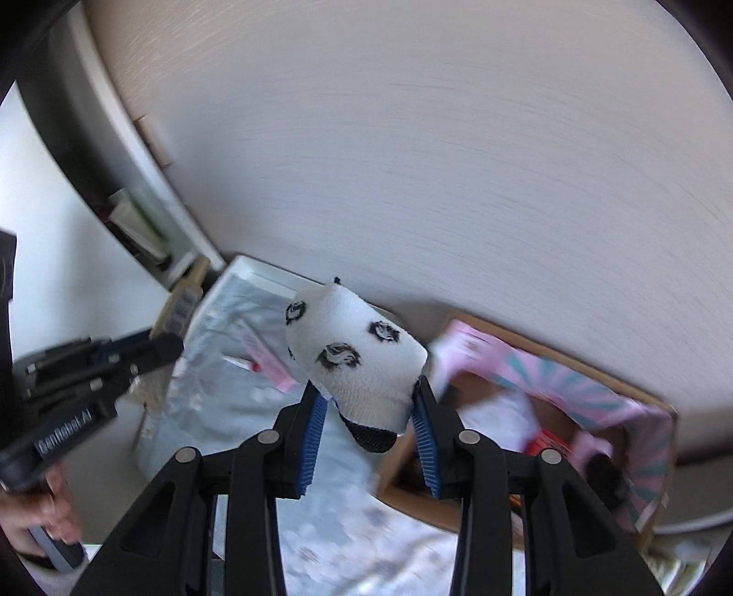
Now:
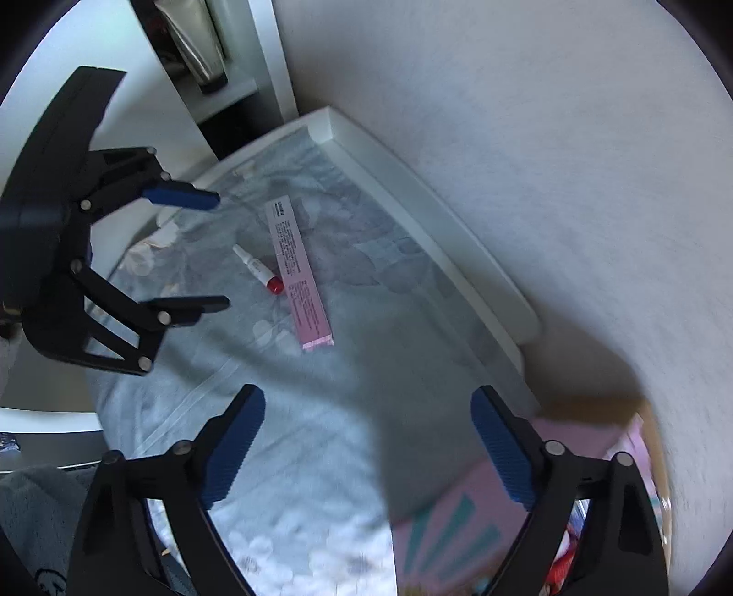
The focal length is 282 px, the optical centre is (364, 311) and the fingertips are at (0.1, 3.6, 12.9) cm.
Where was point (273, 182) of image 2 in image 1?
[229, 314]
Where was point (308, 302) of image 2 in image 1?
[275, 367]
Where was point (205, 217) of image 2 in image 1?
[199, 348]
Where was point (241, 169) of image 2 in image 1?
[208, 312]
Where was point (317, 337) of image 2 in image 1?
[287, 383]
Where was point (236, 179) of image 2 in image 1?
[209, 319]
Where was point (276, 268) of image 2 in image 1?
[251, 358]
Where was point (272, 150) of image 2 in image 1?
[221, 294]
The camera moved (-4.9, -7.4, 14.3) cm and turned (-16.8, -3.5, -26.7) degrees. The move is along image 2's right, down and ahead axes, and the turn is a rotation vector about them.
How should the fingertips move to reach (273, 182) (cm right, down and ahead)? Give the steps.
Same point in image 1: (229, 314)
Lens distortion: too large to triangulate
Depth ≈ 23.0 cm
Right of the camera ≈ -8.3 cm
Down from the camera ≈ -11.8 cm
Offset = (right, down, depth) - fingertips = (-8.3, -11.8, 23.0) - (0.1, 3.6, 12.9) = (-8.4, -15.4, 10.1) cm
If I closed now, would that point be between the fingertips? no
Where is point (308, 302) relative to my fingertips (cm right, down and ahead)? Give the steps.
Same point in image 1: (275, 367)
Lens distortion: small
Without the rotation = (275, 367) rotated by (16.8, 3.5, 26.7) degrees = (296, 245)
Parallax in y = 245 - 302 = -57 px
Pixels from centre = 245 - 311 = -66 px
Depth = (focal length · move down - pixels from centre · move ahead) / parallax = (282 · (-7.4) - (-66) · 14.3) / (-57) = (-2086.8 - (-943.8)) / (-57) = -1143 / (-57) = 20.1 cm
Right of the camera = (x - centre x) · depth / focal length = (308 - 364) · 20.1 / 282 = -4.0 cm
Down from the camera = (y - centre y) · depth / focal length = (302 - 311) · 20.1 / 282 = -0.6 cm
Offset = (right, down, depth) - fingertips = (-4.0, -0.6, 20.1) - (0.1, 3.6, 12.9) = (-4.1, -4.2, 7.2) cm
If I closed now, would that point be between the fingertips? no
